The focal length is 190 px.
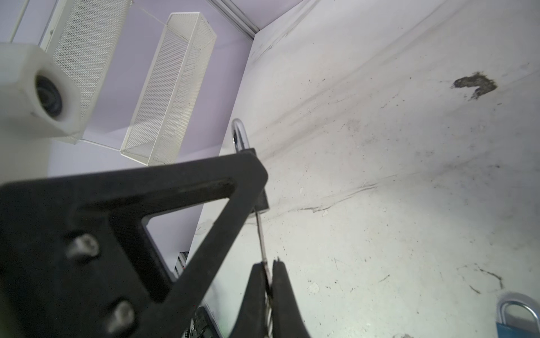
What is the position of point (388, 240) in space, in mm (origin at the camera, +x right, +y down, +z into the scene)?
(134, 79, 208)

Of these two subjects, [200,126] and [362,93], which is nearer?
[362,93]

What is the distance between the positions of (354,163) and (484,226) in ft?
0.42

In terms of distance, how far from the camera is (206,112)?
0.59m

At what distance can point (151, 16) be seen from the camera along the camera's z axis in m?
0.47

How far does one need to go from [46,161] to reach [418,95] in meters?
0.33

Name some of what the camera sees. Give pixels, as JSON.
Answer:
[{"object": "key", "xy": [261, 234]}]

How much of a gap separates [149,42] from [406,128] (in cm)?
57.9

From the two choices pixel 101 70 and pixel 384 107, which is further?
pixel 101 70

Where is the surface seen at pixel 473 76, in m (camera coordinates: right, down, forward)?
(0.209, -0.082, 0.191)

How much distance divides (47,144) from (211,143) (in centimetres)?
52.6

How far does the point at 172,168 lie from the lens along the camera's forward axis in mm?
71

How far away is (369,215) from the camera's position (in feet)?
0.75

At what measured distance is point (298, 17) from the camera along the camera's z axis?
1.501 ft

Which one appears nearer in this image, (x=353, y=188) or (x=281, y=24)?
(x=353, y=188)

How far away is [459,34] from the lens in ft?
0.69

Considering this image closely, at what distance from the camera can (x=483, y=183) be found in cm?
16.7

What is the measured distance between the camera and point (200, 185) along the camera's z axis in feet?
0.24
